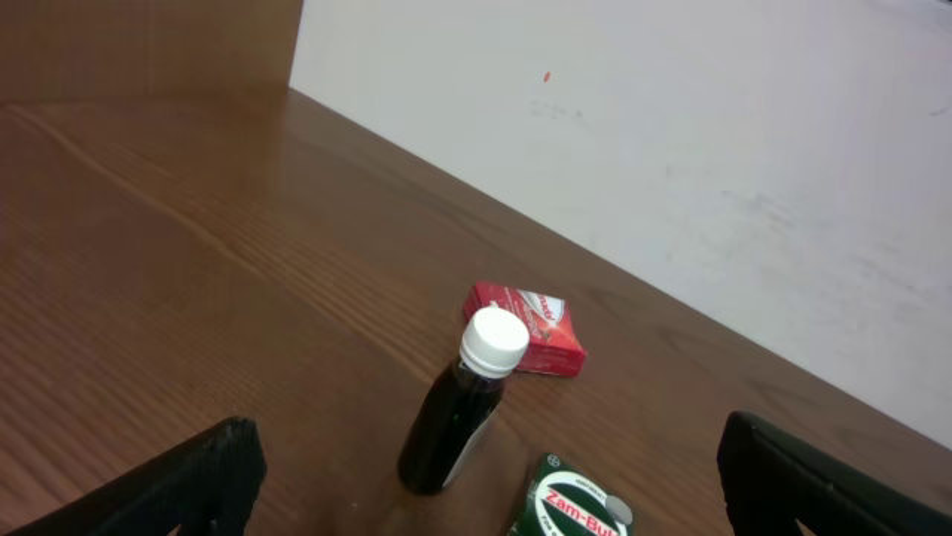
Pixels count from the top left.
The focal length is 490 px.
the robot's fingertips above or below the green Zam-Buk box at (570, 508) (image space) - Above.
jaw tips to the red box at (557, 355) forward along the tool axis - 24 cm.
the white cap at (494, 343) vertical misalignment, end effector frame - 5 cm down.
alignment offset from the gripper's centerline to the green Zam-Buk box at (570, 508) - 5 cm to the right, then 16 cm down.
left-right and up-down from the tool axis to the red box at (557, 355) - 6 cm to the right, then 15 cm down.
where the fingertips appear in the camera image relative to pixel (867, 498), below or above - Above.
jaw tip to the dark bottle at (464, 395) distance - 14 cm.
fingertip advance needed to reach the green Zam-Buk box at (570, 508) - 11 cm.
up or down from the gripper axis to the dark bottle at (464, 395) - Down.
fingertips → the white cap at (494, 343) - 12 cm.
